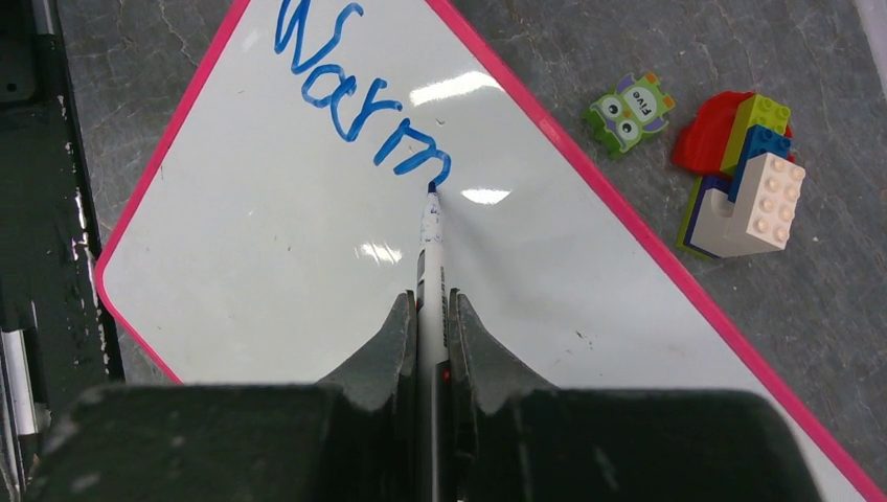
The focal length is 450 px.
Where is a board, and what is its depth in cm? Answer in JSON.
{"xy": [356, 99], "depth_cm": 18.1}
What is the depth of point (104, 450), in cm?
3.1
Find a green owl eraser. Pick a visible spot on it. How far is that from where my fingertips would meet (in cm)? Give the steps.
Where the fingertips would meet: at (436, 303), depth ≈ 15.0 cm
Green owl eraser: at (627, 115), depth ≈ 37.1 cm
Ahead = object depth - fingertip depth = 37.1 - 15.0 = 22.1 cm
Right of the fingertips ≈ 15.4 cm
Down from the fingertips ≈ -13.0 cm
Distance = sqrt(ahead^2 + right^2 + down^2) = sqrt(22.1^2 + 15.4^2 + (-13.0)^2) = 29.9 cm
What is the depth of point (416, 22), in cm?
16.4
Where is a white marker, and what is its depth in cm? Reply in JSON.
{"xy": [432, 363], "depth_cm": 8.9}
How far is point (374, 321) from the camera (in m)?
0.216
